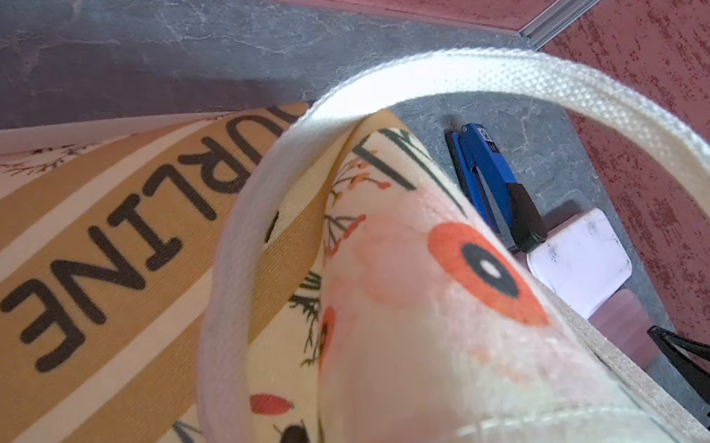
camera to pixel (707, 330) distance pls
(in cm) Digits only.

73.6

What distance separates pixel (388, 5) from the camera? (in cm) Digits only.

61.2

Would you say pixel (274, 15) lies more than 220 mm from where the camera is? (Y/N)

Y

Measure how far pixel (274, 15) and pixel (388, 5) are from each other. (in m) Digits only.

0.205

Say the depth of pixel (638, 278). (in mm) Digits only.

704

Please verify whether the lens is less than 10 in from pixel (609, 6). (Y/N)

N

